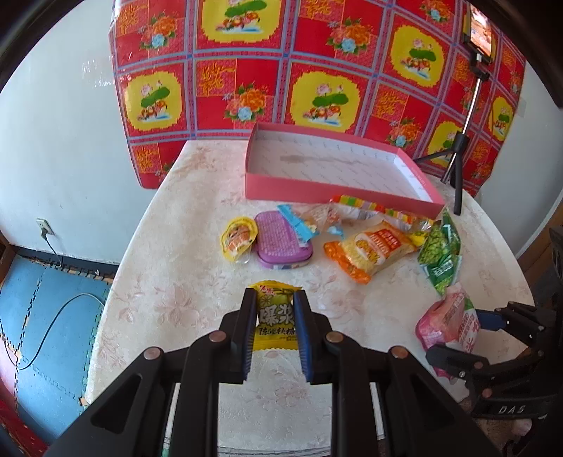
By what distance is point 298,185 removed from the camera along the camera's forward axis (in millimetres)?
217

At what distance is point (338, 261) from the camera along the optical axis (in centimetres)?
17.7

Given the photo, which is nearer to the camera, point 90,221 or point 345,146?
point 345,146

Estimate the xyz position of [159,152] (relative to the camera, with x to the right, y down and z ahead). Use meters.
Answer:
(-0.215, -0.167, 0.346)

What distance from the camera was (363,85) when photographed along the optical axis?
0.261 m

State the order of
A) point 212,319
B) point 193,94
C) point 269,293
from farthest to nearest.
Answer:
1. point 193,94
2. point 212,319
3. point 269,293

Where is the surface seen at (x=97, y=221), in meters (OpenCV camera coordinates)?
(-0.518, -0.052, 0.482)

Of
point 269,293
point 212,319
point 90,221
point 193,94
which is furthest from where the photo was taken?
point 90,221

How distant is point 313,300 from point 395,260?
103 millimetres

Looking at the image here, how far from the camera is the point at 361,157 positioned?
0.346 meters

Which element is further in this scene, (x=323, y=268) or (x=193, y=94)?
(x=193, y=94)

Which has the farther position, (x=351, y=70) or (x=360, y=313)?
(x=351, y=70)

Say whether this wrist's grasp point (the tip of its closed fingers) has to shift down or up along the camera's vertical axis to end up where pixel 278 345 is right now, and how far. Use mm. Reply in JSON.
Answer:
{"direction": "down", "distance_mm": 24}

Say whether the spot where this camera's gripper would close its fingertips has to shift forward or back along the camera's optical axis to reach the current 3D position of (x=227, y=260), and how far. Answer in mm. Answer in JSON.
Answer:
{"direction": "forward", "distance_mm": 50}

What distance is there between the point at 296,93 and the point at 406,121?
8.35 inches

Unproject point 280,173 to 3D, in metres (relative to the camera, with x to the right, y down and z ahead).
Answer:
(0.011, -0.086, 0.274)

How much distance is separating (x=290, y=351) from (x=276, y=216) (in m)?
0.118

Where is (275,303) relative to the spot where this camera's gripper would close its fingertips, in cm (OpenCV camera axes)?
(0.2, 0.1, -1.5)

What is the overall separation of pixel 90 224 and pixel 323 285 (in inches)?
27.18

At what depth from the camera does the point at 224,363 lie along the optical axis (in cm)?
6.8

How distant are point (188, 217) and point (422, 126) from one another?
435 millimetres

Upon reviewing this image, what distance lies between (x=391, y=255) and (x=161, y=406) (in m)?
0.201

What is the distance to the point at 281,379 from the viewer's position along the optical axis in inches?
4.80

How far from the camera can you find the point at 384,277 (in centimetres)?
18.4

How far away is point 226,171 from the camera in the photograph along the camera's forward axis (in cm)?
27.1

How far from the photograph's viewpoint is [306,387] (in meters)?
0.119

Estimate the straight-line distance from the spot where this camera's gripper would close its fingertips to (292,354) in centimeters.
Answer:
4.8
